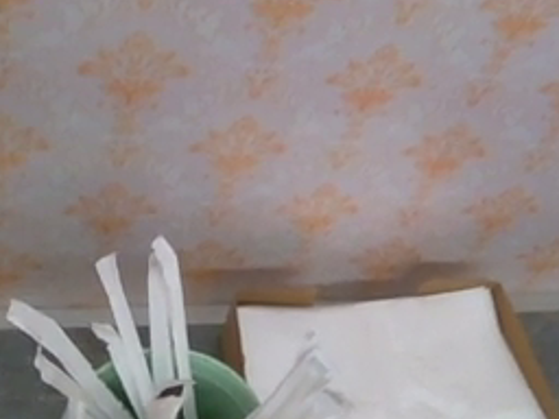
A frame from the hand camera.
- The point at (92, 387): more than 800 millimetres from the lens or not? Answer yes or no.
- No.
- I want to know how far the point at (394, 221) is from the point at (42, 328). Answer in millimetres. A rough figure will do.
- 315 millimetres.
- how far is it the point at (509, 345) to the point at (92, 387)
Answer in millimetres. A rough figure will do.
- 352 millimetres.
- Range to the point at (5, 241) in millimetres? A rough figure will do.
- 562 millimetres.
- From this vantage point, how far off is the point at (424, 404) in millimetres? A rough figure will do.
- 594 millimetres.
